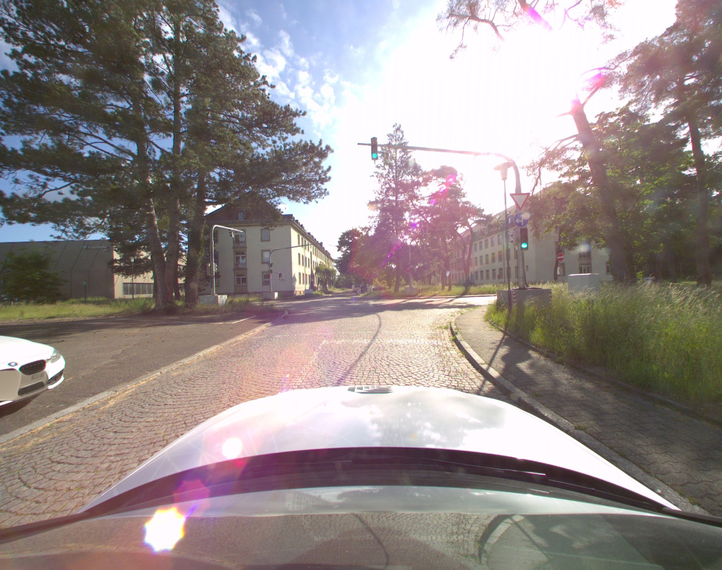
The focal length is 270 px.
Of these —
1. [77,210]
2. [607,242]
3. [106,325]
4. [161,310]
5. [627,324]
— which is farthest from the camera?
[161,310]

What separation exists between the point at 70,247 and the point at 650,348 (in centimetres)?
6502

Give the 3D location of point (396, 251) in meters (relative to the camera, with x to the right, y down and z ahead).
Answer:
(4.19, -4.39, 37.22)

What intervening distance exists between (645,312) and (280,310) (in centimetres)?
1527

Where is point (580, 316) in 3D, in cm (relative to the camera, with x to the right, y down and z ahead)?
(410, 62, 516)

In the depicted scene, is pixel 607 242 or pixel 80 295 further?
pixel 80 295

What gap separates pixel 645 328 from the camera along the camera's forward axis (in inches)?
167

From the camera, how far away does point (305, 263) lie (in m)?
53.7

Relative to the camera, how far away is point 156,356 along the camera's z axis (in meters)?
6.49

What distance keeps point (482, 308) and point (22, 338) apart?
54.3ft

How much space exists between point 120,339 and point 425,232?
28956 mm

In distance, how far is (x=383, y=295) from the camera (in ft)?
115

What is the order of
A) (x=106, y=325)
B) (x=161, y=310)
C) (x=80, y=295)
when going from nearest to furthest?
(x=106, y=325) < (x=161, y=310) < (x=80, y=295)

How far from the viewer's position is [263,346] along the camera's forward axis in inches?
283

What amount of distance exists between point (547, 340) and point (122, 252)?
45.8 metres

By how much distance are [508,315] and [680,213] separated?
20.4m

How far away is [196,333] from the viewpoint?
9444mm

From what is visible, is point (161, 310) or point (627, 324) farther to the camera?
point (161, 310)

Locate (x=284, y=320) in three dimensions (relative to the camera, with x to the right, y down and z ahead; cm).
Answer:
(-397, 179, 1313)

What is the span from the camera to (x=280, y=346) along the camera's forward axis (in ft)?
23.4

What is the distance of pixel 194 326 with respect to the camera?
11.2m

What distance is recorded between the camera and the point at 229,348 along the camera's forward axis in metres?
7.61

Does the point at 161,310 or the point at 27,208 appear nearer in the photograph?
the point at 27,208
